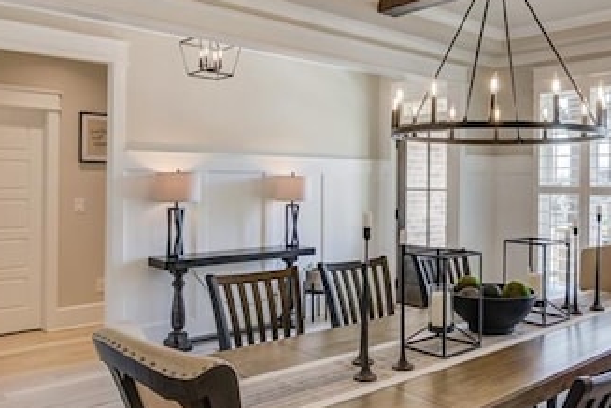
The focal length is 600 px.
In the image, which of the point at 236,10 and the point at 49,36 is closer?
the point at 236,10

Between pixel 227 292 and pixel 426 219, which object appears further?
pixel 426 219

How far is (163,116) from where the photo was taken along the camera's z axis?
545cm

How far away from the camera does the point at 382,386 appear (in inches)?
78.8

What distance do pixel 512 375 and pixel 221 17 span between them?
260cm

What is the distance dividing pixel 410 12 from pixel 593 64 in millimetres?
1783

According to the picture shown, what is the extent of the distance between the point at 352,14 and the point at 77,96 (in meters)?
3.16

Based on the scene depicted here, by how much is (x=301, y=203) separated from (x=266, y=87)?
3.90 ft

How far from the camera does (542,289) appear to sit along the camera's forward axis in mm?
2841

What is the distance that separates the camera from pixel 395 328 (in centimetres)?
276

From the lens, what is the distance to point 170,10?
134 inches

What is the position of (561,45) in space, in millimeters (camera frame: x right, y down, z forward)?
(2134, -1318, 4696)

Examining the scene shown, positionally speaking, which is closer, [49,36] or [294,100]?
[49,36]

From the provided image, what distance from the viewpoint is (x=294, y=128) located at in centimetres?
613

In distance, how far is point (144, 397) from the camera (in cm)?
157

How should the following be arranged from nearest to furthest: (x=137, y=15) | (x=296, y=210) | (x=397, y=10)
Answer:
(x=137, y=15) → (x=397, y=10) → (x=296, y=210)

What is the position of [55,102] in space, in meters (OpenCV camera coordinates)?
(-2.27, -0.95, 5.89)

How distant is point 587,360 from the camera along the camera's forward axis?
217 cm

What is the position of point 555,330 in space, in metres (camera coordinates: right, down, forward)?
(1.13, 0.57, 2.60)

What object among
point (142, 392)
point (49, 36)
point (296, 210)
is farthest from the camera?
point (296, 210)

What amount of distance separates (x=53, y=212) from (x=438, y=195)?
3.76 m

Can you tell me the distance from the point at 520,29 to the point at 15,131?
4579mm

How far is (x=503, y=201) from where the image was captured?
17.6ft
